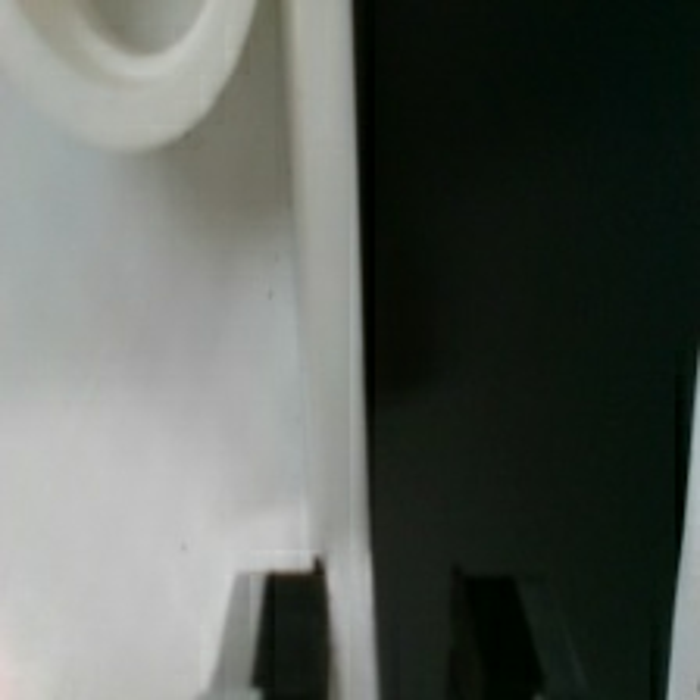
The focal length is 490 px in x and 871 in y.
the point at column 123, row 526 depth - 9.1 centimeters
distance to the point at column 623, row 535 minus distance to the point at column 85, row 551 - 5.4 centimeters
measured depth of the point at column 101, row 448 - 8.7 centimeters
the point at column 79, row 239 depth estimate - 8.2 centimeters
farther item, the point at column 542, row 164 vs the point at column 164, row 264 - the point at column 542, row 164
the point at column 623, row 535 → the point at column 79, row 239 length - 14.4 centimeters
